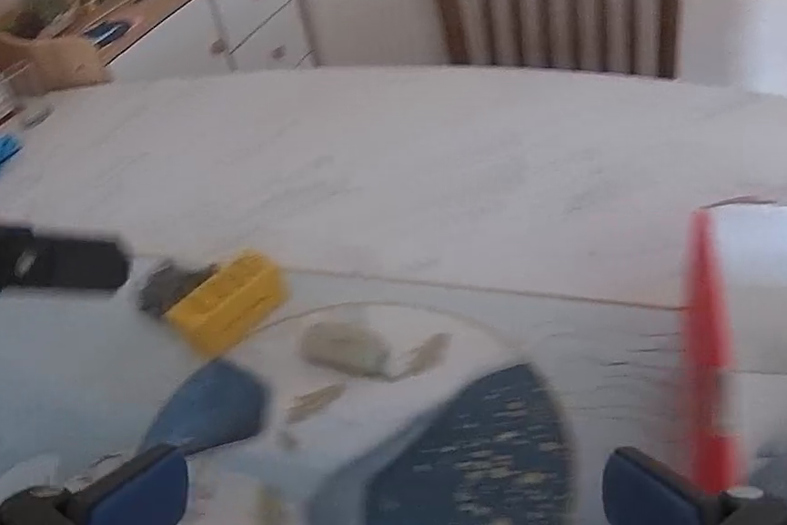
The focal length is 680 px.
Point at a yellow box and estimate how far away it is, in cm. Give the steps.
Position in the image: (244, 293)
Edge pixels: (187, 340), (279, 268)
Apparent span = √((279 − 187)² + (340 − 268)²) = 117 px
Actual span ≈ 7.6 cm
Distance = focal length × actual span ÷ apparent span = 680 × 7.6 ÷ 117 = 44.2 cm
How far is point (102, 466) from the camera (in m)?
0.373
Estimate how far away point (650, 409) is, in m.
0.339
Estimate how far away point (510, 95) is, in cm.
59.8
